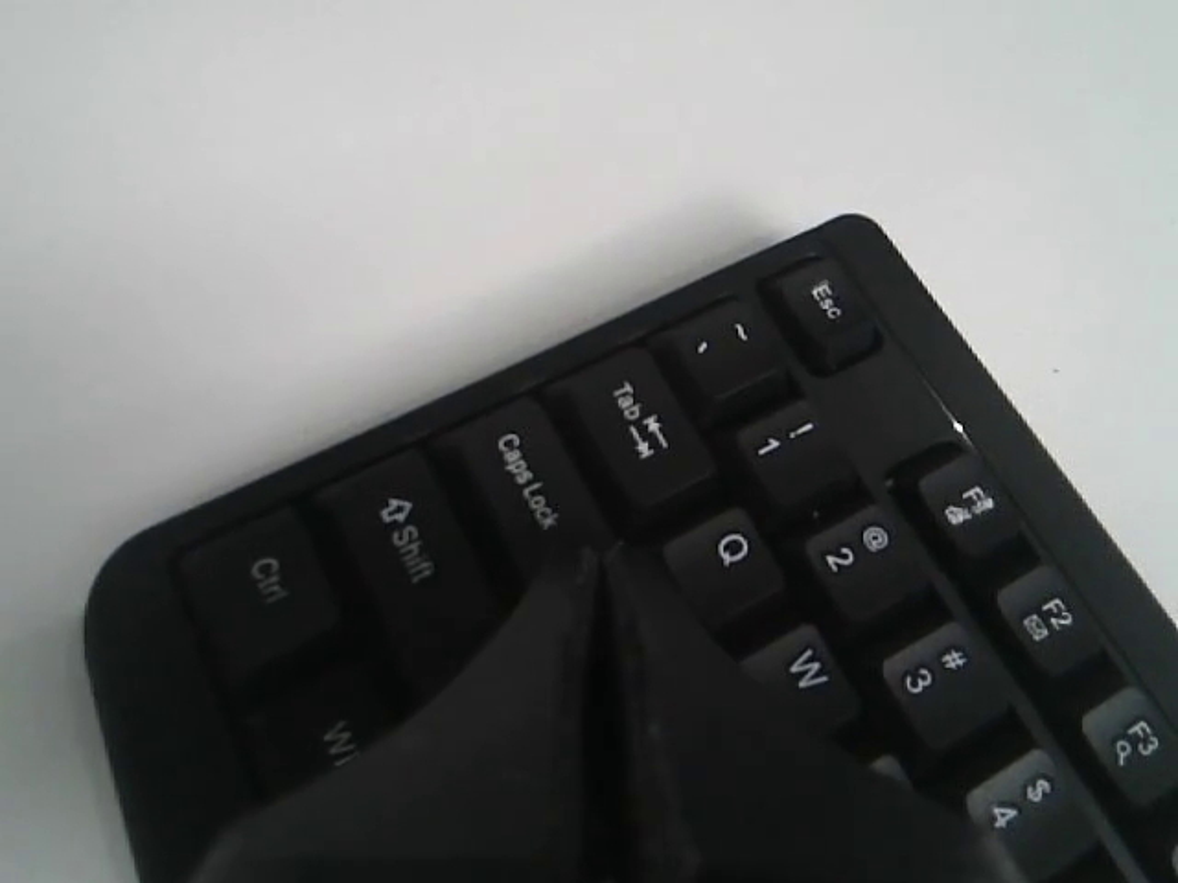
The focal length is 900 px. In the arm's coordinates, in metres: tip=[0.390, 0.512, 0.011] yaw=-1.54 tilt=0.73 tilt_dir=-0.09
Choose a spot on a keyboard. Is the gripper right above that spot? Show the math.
Keyboard: pixel (786, 427)
Where the gripper would land: (579, 672)
Gap right in the image: about 0.029 m
Gap up in the image: about 0.035 m
Image right, in the arm's axes = (cos(yaw), sin(yaw)) = (cos(-1.54), sin(-1.54)) = (0.031, -1.000)
Image up, in the arm's axes = (-sin(yaw), cos(yaw)) = (1.000, 0.031)
Move = gap right * image right + gap up * image up = 0.029 * (0.031, -1.000) + 0.035 * (1.000, 0.031) = (0.036, -0.028) m
Target = tip + move = (0.390, 0.512) + (0.036, -0.028) = (0.426, 0.484) m
Length of the move = sqrt(0.036^2 + (-0.028)^2) = 0.046 m
Lined up (within 0.02 m)? 0.046 >= 0.02, so no
